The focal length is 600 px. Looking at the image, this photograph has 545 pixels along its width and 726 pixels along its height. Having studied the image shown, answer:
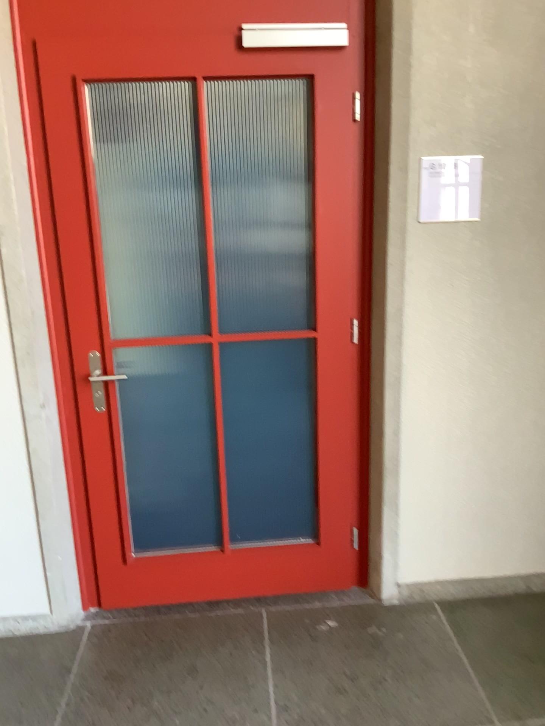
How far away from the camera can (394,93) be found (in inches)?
79.0

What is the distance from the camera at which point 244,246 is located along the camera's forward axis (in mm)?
2174

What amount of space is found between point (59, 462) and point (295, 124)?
4.81 ft

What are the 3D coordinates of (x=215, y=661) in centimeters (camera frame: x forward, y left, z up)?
(216, 20, -109)

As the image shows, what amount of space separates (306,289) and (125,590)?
1.41 meters

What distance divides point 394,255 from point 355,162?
0.35 metres

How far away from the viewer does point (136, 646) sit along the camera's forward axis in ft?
7.34

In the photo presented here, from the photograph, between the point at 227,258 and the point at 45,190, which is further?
the point at 227,258

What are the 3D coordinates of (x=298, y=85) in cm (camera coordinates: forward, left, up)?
(203, -9, 91)

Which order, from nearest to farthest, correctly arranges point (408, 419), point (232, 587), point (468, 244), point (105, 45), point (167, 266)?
point (105, 45), point (468, 244), point (408, 419), point (232, 587), point (167, 266)

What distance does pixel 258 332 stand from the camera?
225 centimetres

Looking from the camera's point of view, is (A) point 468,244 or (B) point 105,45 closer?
(B) point 105,45

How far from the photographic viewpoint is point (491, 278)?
2178mm

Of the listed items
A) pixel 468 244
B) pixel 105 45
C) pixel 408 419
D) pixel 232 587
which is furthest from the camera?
pixel 232 587

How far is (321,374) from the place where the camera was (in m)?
2.26

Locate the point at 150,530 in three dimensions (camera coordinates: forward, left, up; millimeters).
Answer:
(2420, 484, -703)

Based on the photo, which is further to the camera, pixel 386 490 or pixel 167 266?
pixel 167 266

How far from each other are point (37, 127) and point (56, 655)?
72.8 inches

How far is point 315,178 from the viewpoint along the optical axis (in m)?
2.10

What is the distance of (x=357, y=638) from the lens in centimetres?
224

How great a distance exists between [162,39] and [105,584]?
2.03 meters

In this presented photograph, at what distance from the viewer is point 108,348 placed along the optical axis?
7.06 feet

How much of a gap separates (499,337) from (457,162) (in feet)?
2.15
